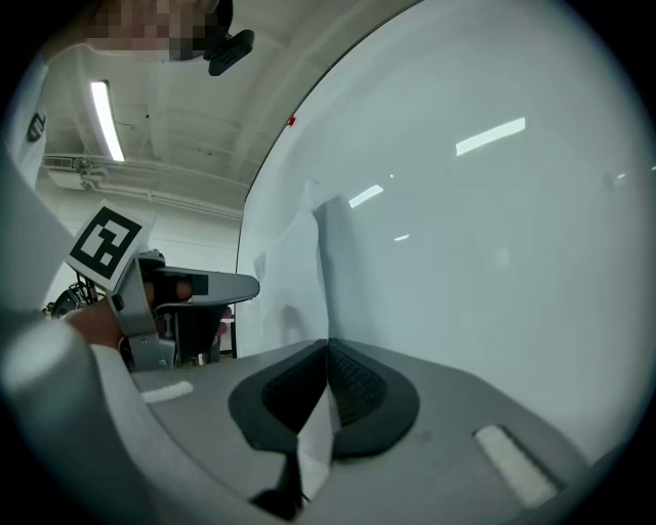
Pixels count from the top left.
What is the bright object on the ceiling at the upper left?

It is a long, lit ceiling light.

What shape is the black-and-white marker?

Roughly square

Give me the range from the camera to the spot @ column 297, row 277. In centimetres, please. Just the number.

15.3

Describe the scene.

A gripper with dark fingertips is holding a thin white piece of material in front of a large, glossy white surface. On the left, a hand holds another gripper device with a black-and-white marker on it. A white ceiling with a bright light is visible in the background.

